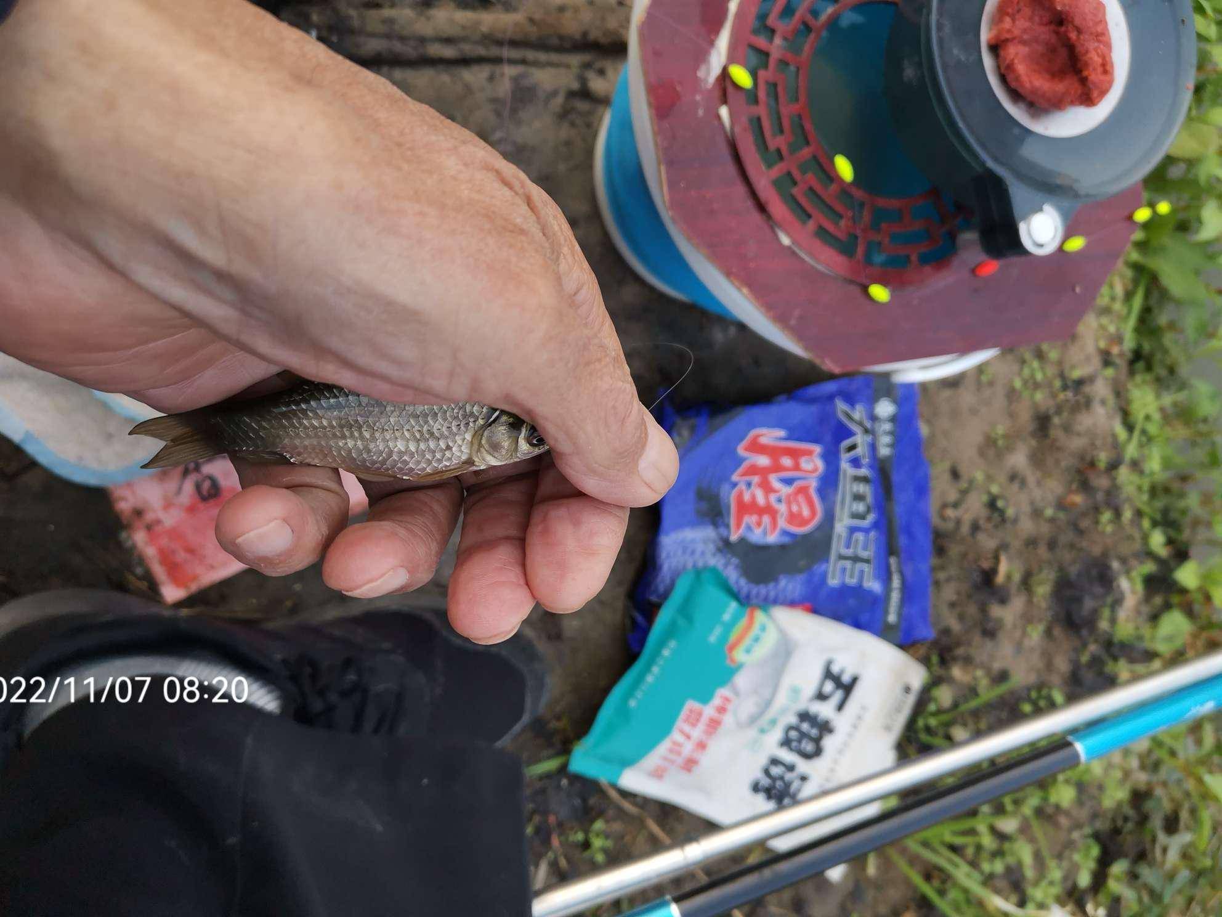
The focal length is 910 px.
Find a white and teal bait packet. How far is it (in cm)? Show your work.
Location: (751, 708)
Edges: (594, 723), (919, 691)
Span in pixels = sqrt((919 - 594)^2 + (723 - 691)^2) = 327 px
Real span: about 19.3 cm
Distance from the camera = focal length * real span / span in pixels = 910 * 19.3 / 327 = 53.7 cm
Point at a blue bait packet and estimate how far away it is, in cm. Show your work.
Location: (803, 505)
Edges: (661, 503), (927, 510)
Span in pixels = sqrt((927 - 661)^2 + (510 - 503)^2) = 266 px
Real span: about 15.8 cm
Distance from the camera = focal length * real span / span in pixels = 910 * 15.8 / 266 = 54.1 cm
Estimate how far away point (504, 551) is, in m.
0.351
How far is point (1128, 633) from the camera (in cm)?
63.3
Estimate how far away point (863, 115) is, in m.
0.412
